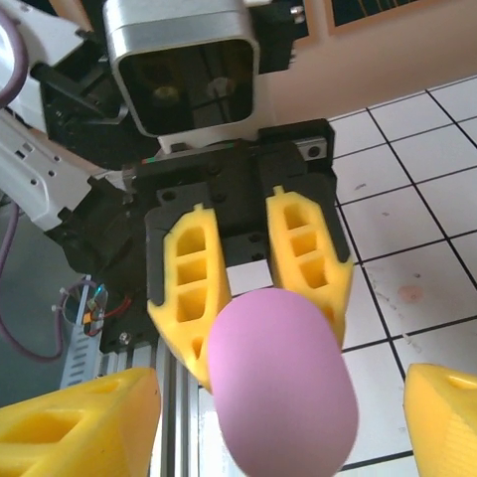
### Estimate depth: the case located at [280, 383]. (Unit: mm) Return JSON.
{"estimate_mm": 109}

